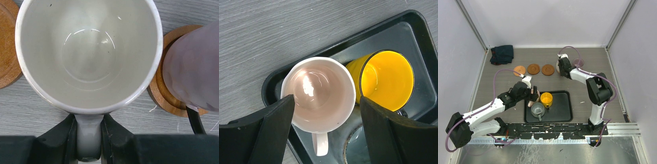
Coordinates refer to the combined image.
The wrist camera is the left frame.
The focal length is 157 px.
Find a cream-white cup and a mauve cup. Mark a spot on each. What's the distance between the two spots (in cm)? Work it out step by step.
Cream-white cup: at (88, 50), depth ≈ 16.0 cm
Mauve cup: at (195, 70), depth ≈ 12.2 cm
Difference in the image plane ≈ 8.9 cm
Depth difference = 16.0 − 12.2 = 3.8 cm
Total distance = √(difference in the image plane² + depth difference²) = √(8.9² + 3.8²) = 9.7 cm
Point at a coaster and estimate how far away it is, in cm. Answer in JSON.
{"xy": [163, 100], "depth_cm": 18.4}
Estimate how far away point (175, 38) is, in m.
0.177
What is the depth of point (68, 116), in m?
0.118
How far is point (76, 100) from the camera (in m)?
0.102
